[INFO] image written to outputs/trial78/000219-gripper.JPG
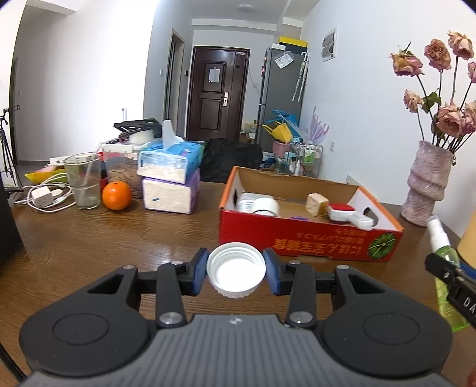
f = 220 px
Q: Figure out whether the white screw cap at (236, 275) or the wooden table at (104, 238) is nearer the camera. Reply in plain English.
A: Of the wooden table at (104, 238) and the white screw cap at (236, 275), the camera is closer to the white screw cap.
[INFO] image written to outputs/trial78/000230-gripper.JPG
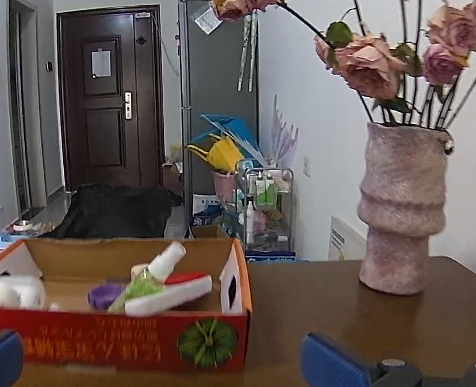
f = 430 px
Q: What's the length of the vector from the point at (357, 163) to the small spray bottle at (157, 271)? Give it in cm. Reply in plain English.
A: The straight-line distance between the point at (357, 163) and the small spray bottle at (157, 271) is 108.8 centimetres.
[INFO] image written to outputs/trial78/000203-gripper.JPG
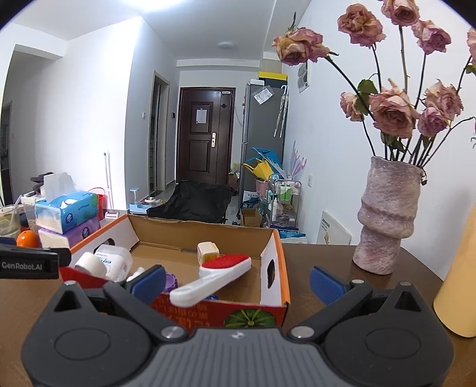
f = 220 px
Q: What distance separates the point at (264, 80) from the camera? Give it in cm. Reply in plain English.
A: The point at (264, 80) lies at roughly 259.6 centimetres from the camera.
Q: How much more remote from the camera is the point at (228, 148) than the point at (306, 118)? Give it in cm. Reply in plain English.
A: From the viewpoint, the point at (228, 148) is farther than the point at (306, 118) by approximately 258.9 centimetres.
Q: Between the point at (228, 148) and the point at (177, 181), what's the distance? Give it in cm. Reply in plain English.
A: Straight-line distance, the point at (228, 148) to the point at (177, 181): 130.3 centimetres.
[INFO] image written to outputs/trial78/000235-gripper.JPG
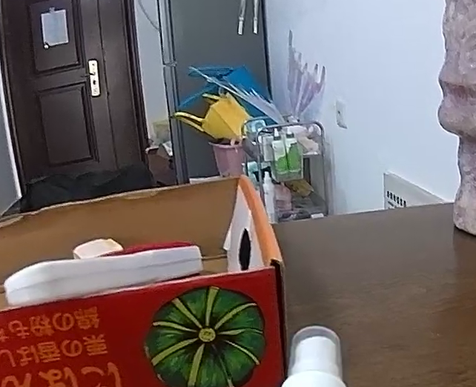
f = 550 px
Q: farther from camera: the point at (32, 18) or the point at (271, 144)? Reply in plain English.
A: Between the point at (32, 18) and the point at (271, 144), the more distant from the lens is the point at (32, 18).
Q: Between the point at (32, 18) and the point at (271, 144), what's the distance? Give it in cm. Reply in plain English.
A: Going straight from the point at (32, 18) to the point at (271, 144) covers 326.4 centimetres.
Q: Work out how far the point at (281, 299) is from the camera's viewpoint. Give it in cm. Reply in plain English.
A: The distance between the camera and the point at (281, 299) comes out to 25.5 centimetres.
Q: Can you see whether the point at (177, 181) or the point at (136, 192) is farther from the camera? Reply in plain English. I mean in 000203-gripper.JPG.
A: Between the point at (177, 181) and the point at (136, 192), the greater distance from the camera belongs to the point at (177, 181).
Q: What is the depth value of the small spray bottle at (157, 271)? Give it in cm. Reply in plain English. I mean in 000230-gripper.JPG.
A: As far as I can tell, the small spray bottle at (157, 271) is 43.7 centimetres from the camera.
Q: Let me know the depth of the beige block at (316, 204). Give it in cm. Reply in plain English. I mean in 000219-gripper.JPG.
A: The beige block at (316, 204) has a depth from the camera of 46.7 centimetres.
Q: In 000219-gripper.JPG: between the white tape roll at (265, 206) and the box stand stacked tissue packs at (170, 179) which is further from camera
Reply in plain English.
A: Between the white tape roll at (265, 206) and the box stand stacked tissue packs at (170, 179), the object deeper in the scene is the box stand stacked tissue packs.
